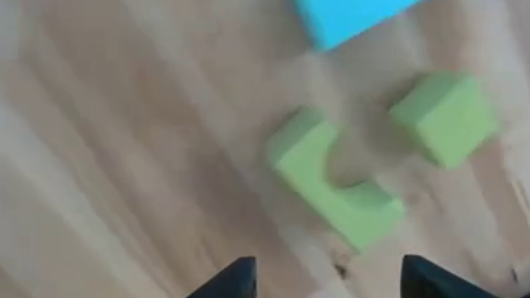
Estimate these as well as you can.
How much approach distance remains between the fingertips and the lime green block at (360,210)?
89 millimetres
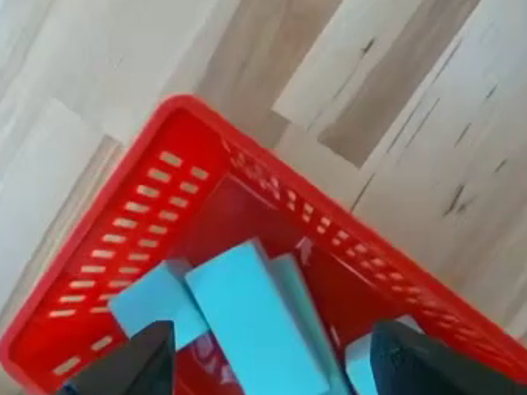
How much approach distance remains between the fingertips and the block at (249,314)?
65 millimetres
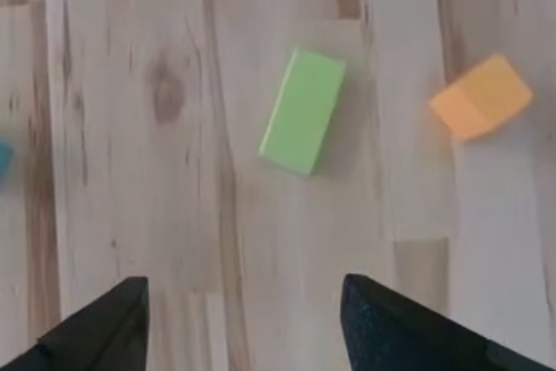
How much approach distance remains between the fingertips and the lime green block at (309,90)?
182 millimetres
